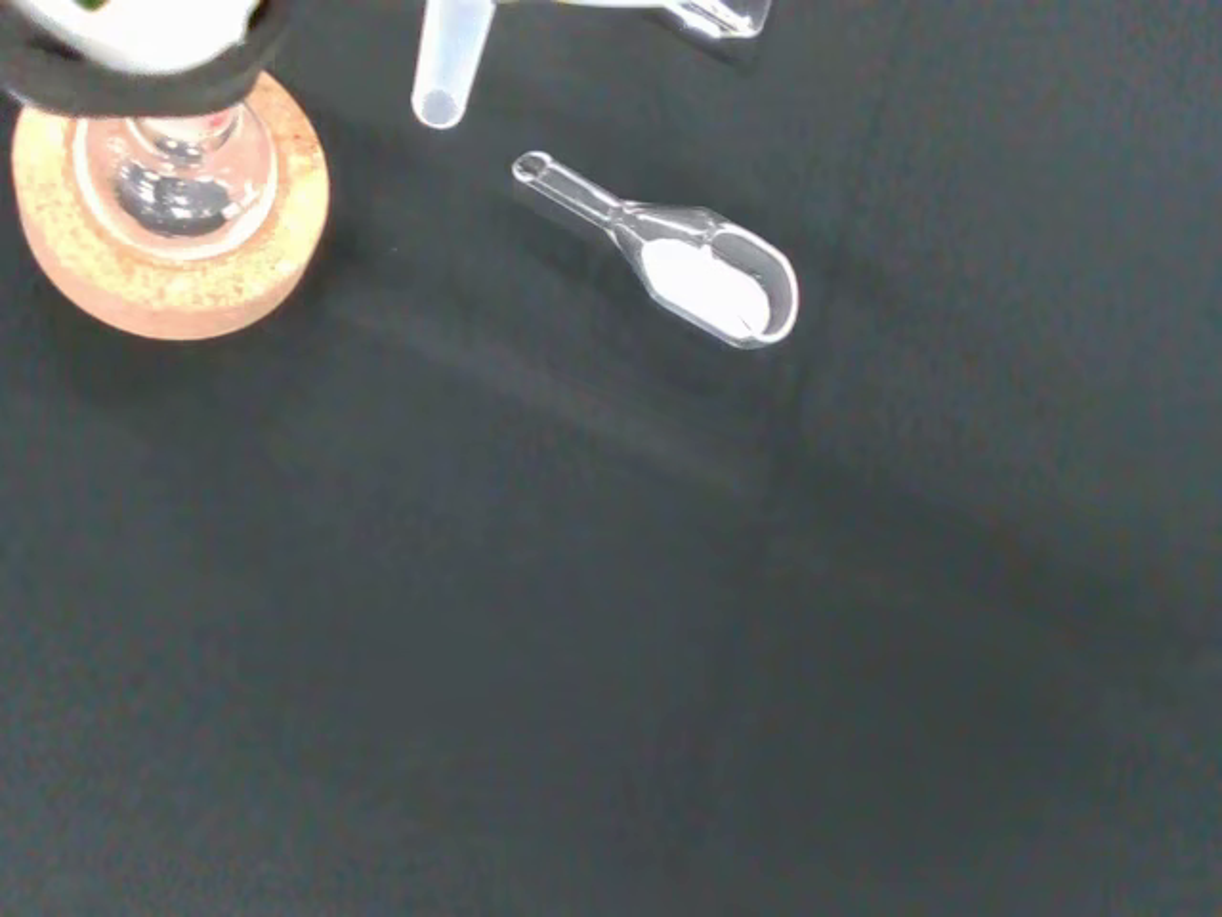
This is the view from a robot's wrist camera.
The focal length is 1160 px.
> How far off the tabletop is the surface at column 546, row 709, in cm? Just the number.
0.0
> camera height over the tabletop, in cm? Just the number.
34.1
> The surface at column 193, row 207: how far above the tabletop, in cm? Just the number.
3.4
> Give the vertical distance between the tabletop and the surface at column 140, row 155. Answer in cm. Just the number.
4.2
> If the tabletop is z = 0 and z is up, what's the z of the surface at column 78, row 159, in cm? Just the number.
2.9
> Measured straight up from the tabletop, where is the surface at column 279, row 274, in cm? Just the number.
2.8
